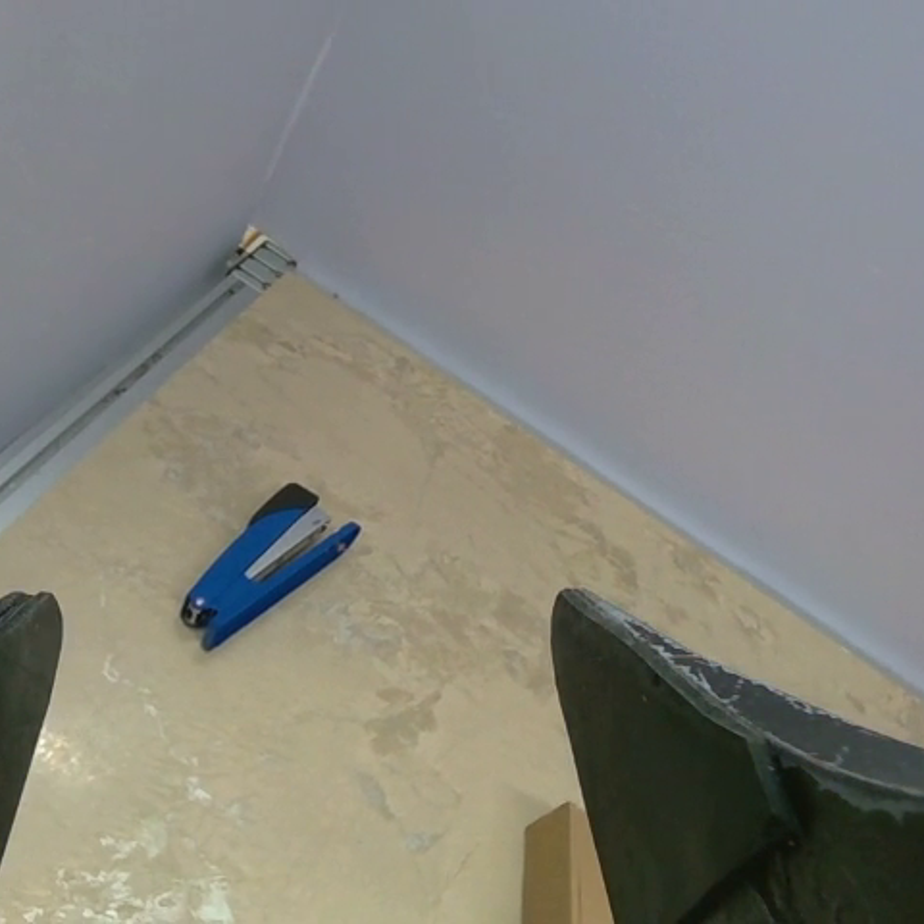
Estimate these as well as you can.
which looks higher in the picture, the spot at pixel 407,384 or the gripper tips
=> the spot at pixel 407,384
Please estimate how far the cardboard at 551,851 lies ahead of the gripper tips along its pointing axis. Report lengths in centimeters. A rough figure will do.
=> 9 centimeters
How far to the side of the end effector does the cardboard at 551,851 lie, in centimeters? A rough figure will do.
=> 14 centimeters to the right
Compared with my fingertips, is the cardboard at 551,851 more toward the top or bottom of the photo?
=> bottom
